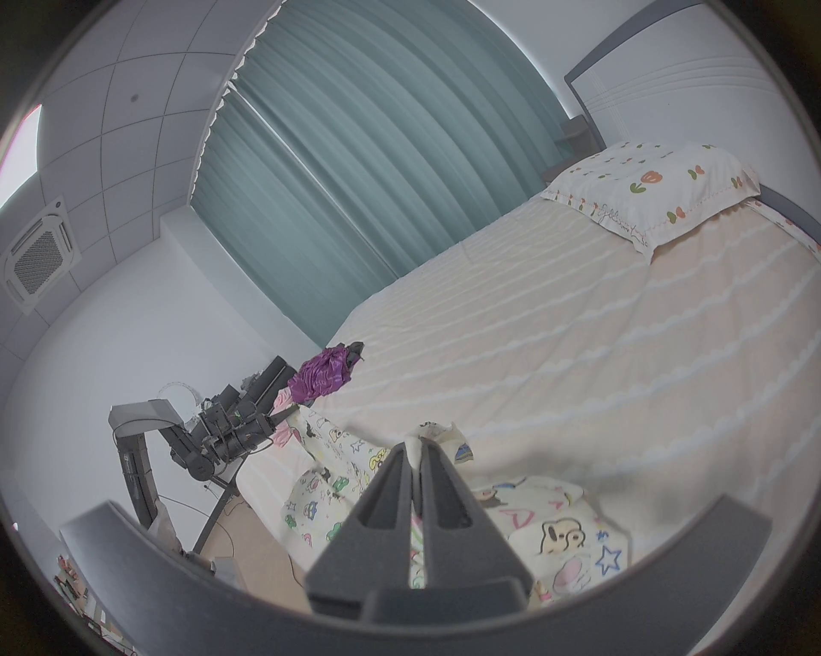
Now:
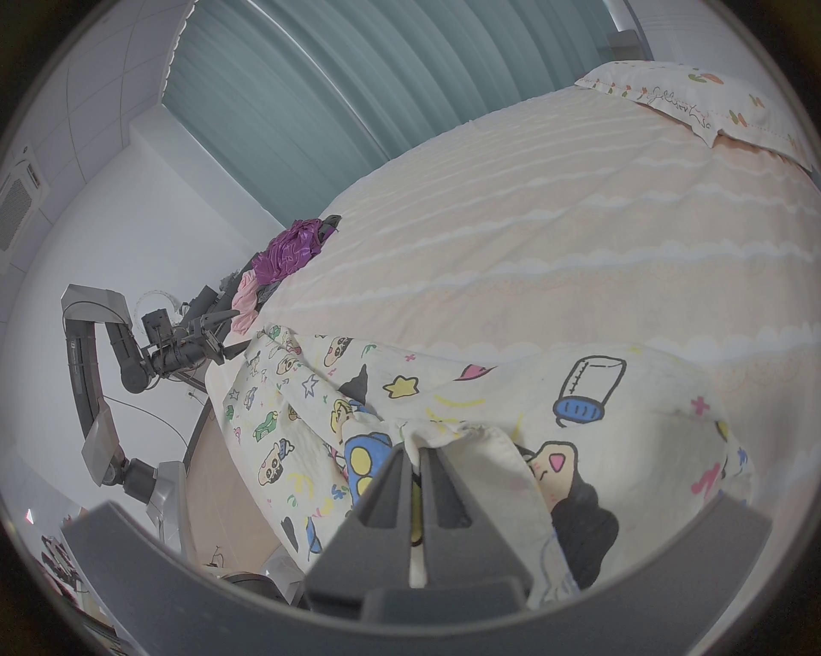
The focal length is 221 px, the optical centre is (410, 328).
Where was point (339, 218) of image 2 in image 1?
[362, 345]
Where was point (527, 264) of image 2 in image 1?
[504, 423]
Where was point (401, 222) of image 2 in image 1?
[420, 370]
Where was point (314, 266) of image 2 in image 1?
[348, 395]
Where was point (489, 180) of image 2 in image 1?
[480, 338]
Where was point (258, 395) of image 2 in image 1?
[320, 508]
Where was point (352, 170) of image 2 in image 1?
[363, 285]
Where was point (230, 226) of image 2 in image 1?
[252, 330]
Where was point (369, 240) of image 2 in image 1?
[396, 382]
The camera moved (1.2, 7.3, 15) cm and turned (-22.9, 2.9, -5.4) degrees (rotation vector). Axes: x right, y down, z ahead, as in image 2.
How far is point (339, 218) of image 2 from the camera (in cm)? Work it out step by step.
In image 1: (362, 345)
Lens distortion: too large to triangulate
Depth ≈ 69.6 cm
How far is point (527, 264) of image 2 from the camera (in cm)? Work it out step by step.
In image 1: (504, 423)
Lens distortion: too large to triangulate
Depth ≈ 16.3 cm
